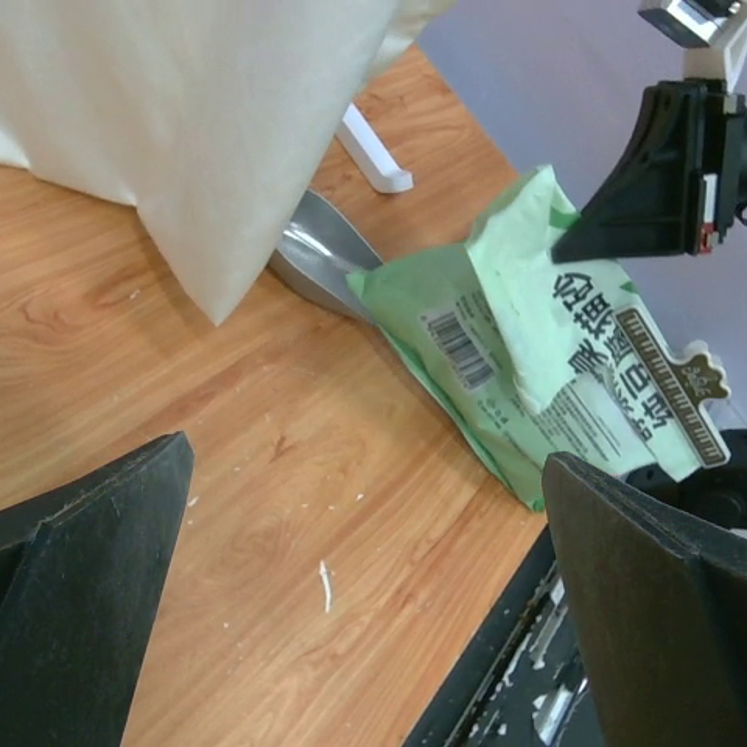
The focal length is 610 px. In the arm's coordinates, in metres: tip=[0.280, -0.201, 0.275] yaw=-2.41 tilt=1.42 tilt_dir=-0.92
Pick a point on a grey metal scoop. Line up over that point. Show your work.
Grey metal scoop: pixel (321, 248)
Spot straight below the gripper: (145, 605)
Gap right in the picture: about 0.083 m
Gap up in the picture: about 0.299 m
Picture right, in the arm's axes = (cos(yaw), sin(yaw)) = (cos(-2.41), sin(-2.41)) = (-0.744, -0.668)
Picture up, in the arm's axes = (-sin(yaw), cos(yaw)) = (0.668, -0.744)
Move = gap right * picture right + gap up * picture up = 0.083 * (-0.744, -0.668) + 0.299 * (0.668, -0.744) = (0.138, -0.278) m
Target = tip + move = (0.280, -0.201) + (0.138, -0.278) = (0.418, -0.479) m
Length of the move = sqrt(0.138^2 + (-0.278)^2) = 0.310 m
Lined up already (within 0.02 m)? 0.310 >= 0.02, so no
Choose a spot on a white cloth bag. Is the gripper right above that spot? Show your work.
White cloth bag: pixel (193, 112)
Spot straight below the gripper: (145, 605)
Gap right in the picture: about -0.052 m (measured parallel to the ground, though from here the point appears right of the landing spot)
Gap up in the picture: about 0.252 m
Picture right, in the arm's axes = (cos(yaw), sin(yaw)) = (cos(-2.41), sin(-2.41)) = (-0.744, -0.668)
Picture up, in the arm's axes = (-sin(yaw), cos(yaw)) = (0.668, -0.744)
Move = gap right * picture right + gap up * picture up = -0.052 * (-0.744, -0.668) + 0.252 * (0.668, -0.744) = (0.207, -0.153) m
Target = tip + move = (0.280, -0.201) + (0.207, -0.153) = (0.487, -0.354) m
Length of the move = sqrt(0.207^2 + (-0.153)^2) = 0.257 m
Lined up (within 0.02 m)? 0.257 >= 0.02, so no
